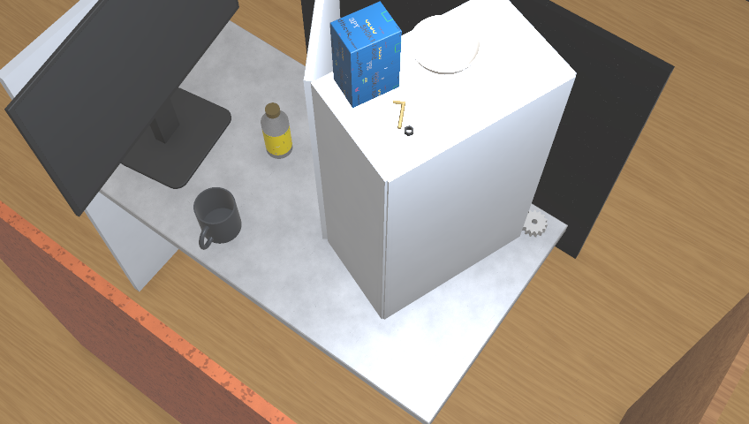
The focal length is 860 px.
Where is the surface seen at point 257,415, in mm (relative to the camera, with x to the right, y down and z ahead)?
(-160, 279, 1172)

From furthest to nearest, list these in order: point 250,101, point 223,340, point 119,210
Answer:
point 223,340, point 119,210, point 250,101

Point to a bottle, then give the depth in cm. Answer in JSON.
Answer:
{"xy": [276, 132], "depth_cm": 173.5}

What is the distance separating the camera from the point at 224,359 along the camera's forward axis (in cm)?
236.7

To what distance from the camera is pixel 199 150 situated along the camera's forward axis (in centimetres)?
182.4

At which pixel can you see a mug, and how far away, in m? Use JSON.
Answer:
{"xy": [216, 211], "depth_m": 1.763}

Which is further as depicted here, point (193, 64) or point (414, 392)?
point (193, 64)

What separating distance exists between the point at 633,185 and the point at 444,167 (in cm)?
154.1

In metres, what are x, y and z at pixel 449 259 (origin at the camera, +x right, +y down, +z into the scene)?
(0.139, 0.088, 1.595)

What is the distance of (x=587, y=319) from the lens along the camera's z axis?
95.39 inches

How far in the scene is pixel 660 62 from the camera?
1.720 meters

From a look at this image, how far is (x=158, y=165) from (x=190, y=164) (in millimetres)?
67

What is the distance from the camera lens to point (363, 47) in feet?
3.692

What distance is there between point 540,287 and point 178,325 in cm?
103.6

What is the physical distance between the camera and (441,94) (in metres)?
1.246

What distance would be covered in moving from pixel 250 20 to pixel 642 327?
1.611 metres

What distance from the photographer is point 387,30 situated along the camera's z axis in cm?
113.8

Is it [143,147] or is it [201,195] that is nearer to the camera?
[201,195]

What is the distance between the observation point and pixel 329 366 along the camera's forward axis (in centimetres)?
235.9
